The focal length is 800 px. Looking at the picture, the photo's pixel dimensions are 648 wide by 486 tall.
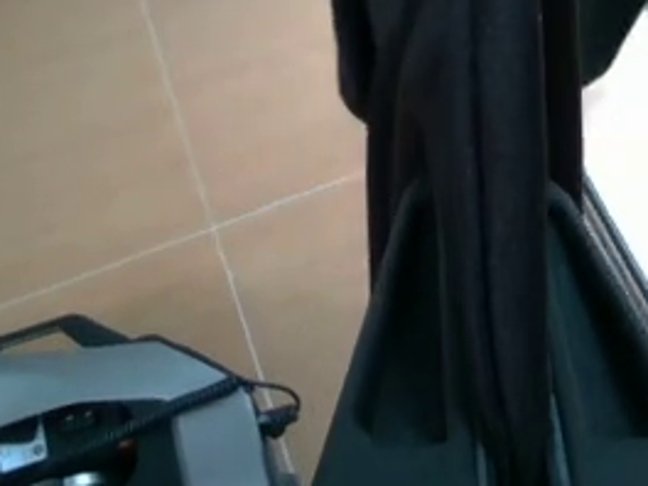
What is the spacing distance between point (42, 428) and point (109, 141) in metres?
0.631

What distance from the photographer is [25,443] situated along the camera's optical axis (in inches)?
42.82

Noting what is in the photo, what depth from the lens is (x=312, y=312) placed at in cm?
132.9

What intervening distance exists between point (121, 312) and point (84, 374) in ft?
1.034

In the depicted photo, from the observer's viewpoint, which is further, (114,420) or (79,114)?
(79,114)

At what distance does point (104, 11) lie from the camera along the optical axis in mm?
1683

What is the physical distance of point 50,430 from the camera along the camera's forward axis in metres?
1.083

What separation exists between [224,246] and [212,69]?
38.7cm

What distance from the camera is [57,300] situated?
1416 mm

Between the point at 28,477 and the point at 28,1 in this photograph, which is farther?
the point at 28,1

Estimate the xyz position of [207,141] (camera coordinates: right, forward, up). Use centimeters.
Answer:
(-21.0, 150.9, 19.1)

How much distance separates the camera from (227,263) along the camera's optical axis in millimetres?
1394

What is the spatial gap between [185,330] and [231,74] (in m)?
0.519

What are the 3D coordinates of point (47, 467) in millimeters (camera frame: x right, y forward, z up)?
(-346, 1062, -285)

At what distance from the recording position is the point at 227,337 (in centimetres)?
133.6

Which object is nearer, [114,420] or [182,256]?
[114,420]

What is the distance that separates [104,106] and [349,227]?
0.554m

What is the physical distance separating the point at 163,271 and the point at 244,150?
0.872ft

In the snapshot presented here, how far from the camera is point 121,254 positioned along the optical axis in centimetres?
143.7

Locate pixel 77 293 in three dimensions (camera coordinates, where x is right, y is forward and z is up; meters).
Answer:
(-0.414, 1.417, -0.085)

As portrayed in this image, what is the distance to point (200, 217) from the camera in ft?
4.736
